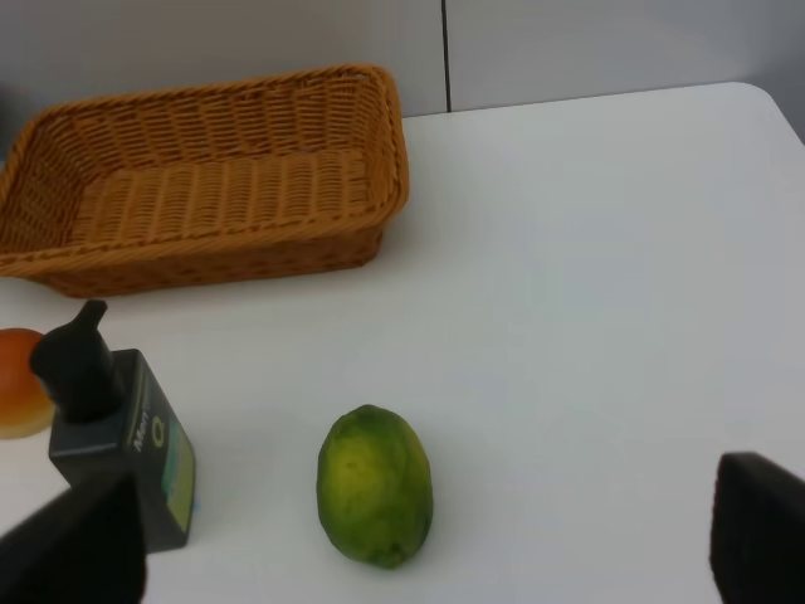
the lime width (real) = 5.6 centimeters
